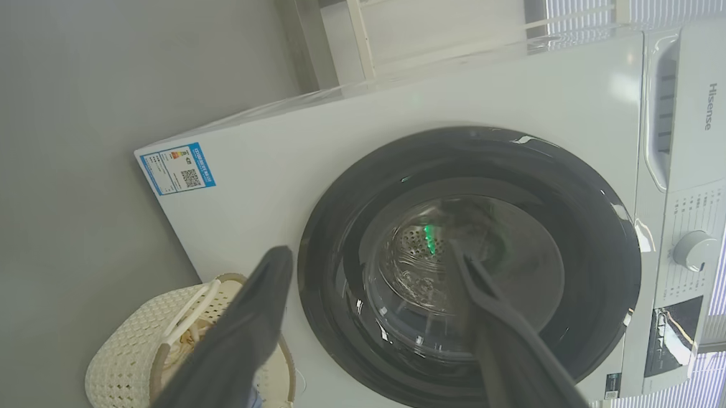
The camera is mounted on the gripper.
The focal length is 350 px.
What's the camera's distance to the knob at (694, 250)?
0.450 m
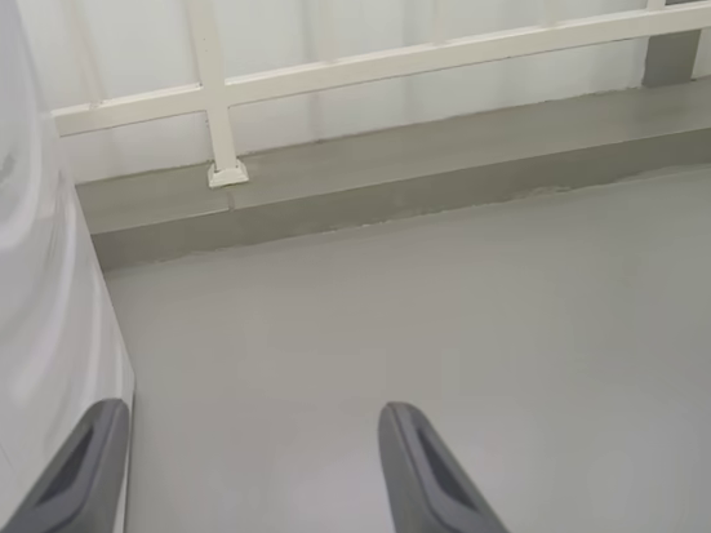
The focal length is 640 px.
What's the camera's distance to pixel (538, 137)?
1.278 m
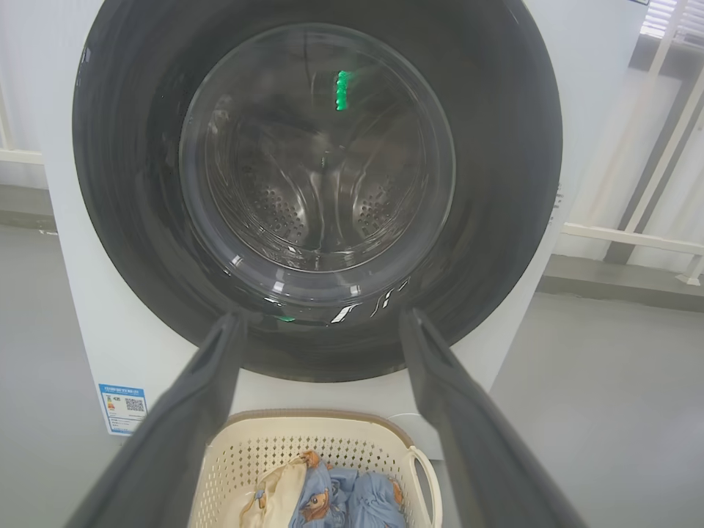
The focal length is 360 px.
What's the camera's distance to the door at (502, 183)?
0.381 m
